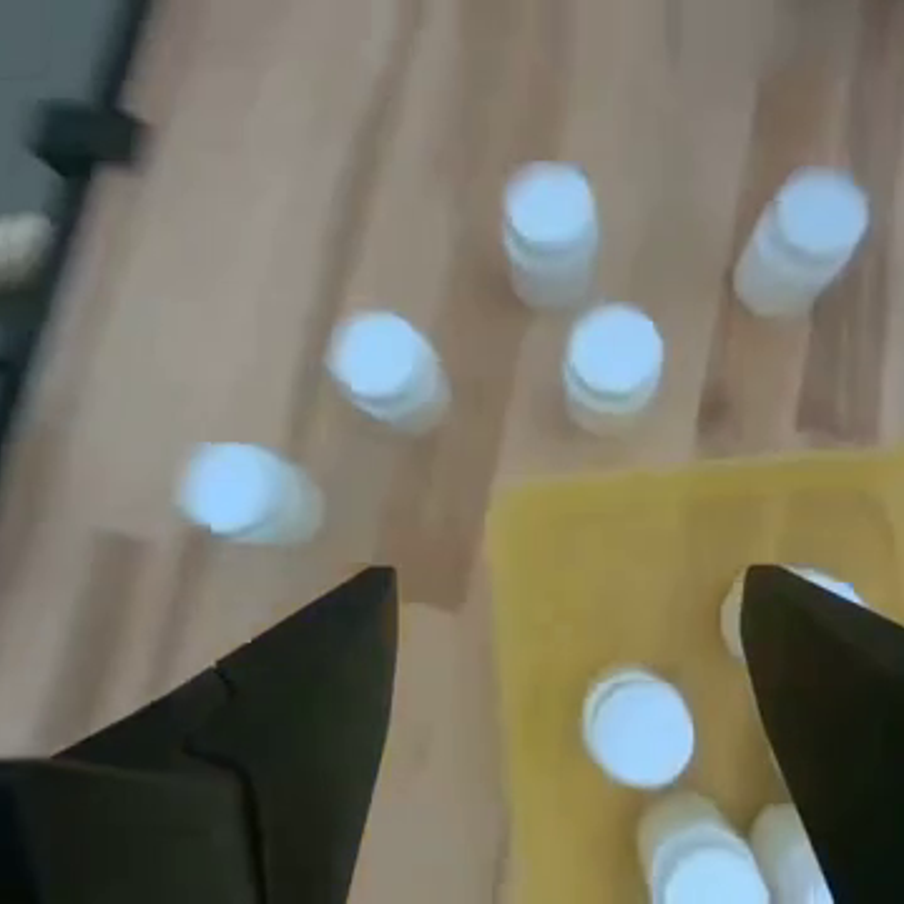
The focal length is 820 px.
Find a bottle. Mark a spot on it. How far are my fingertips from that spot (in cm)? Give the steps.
Where the fingertips would meet: at (576, 595), depth ≈ 10.9 cm
Bottle: at (812, 224), depth ≈ 32.0 cm
Ahead = object depth - fingertip depth = 32.0 - 10.9 = 21.1 cm
Right of the fingertips ≈ 11.4 cm
Down from the fingertips ≈ -11.0 cm
Distance = √(ahead² + right² + down²) = √(21.1² + 11.4² + (-11.0)²) = 26.4 cm
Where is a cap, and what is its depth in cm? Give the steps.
Location: (618, 347)
Opposite edges: (568, 350), (661, 350)
Span in pixels = 661 - 568 = 93 px
Actual span ≈ 3.6 cm
Depth = focal length · actual span / span in pixels = 820 · 3.6 / 93 = 31.7 cm
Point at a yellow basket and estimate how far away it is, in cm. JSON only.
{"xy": [624, 548], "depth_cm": 36.8}
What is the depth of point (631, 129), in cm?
41.1
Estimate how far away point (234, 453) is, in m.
0.31
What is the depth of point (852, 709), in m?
0.08
